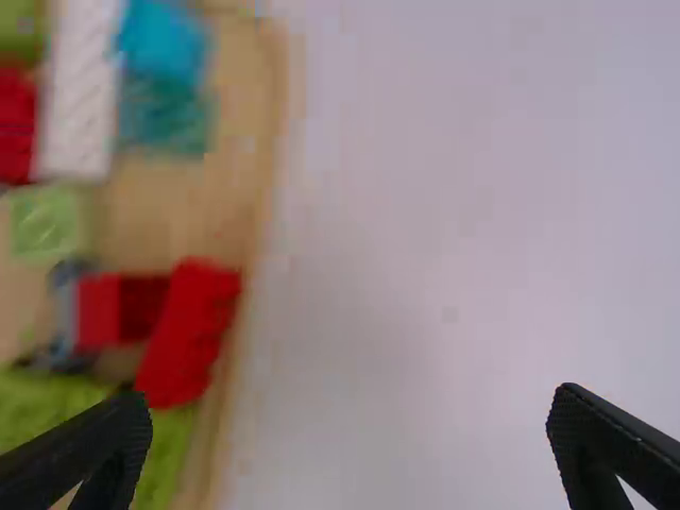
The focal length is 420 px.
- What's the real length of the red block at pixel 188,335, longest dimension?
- It's 6.6 centimetres long.
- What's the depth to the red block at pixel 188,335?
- About 17.9 centimetres from the camera.
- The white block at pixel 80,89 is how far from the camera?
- Its depth is about 20.0 centimetres.
